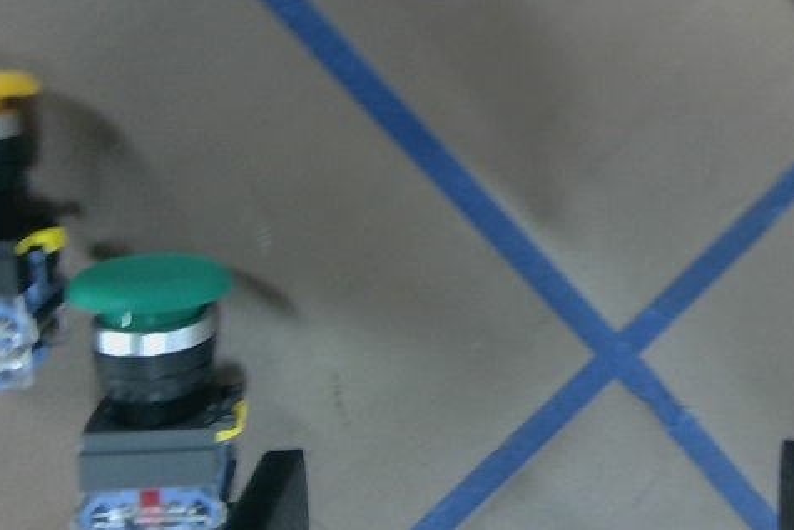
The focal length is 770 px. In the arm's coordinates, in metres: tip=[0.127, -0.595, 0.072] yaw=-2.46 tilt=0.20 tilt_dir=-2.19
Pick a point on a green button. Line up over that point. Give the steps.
Green button: at (142, 291)
Going straight down, the gripper lands at: (471, 360)
Gap right in the picture ≈ -0.086 m
Gap up in the picture ≈ 0.031 m
Picture right, in the arm's axes = (cos(yaw), sin(yaw)) = (cos(-2.46), sin(-2.46)) = (-0.777, -0.630)
Picture up, in the arm's axes = (-sin(yaw), cos(yaw)) = (0.630, -0.777)
Move = gap right · picture right + gap up · picture up = -0.086 · (-0.777, -0.630) + 0.031 · (0.630, -0.777) = (0.086, 0.030) m
Target = tip + move = (0.127, -0.595) + (0.086, 0.030) = (0.213, -0.565) m
Distance to move = √(0.086² + 0.030²) = 0.091 m
Lined up already (within 0.02 m)? 0.091 ≥ 0.02, so no
